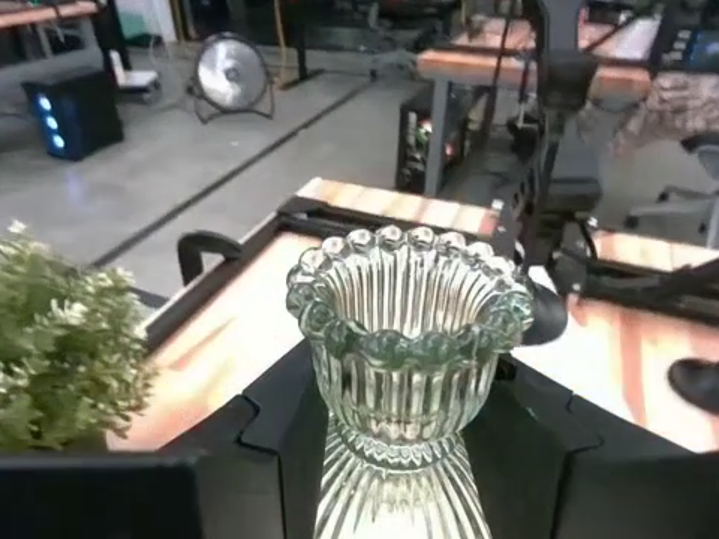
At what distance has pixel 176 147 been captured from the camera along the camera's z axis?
340.4cm

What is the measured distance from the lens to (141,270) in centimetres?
218.3

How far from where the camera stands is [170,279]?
2.120 m

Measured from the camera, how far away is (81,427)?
306 millimetres

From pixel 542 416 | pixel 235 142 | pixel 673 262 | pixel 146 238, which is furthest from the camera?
pixel 235 142

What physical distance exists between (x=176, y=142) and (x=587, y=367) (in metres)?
3.505

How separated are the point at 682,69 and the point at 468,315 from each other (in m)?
2.240

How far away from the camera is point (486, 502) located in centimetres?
8.5

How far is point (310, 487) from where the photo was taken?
3.13 inches

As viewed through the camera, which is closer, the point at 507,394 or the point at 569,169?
the point at 507,394

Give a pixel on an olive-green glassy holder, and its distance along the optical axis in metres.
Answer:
[408, 345], 0.079 metres

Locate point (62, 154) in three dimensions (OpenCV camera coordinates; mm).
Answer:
(-1997, -767, 3197)

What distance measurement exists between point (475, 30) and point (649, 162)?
1.091 meters

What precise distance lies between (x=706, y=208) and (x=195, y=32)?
171.23 inches

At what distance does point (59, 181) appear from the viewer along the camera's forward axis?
2955 millimetres

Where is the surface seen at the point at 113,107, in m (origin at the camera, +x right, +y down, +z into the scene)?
(-1.715, -1.128, 3.326)

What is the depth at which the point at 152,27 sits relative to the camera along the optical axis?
4340 millimetres

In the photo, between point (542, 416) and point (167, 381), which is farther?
point (167, 381)
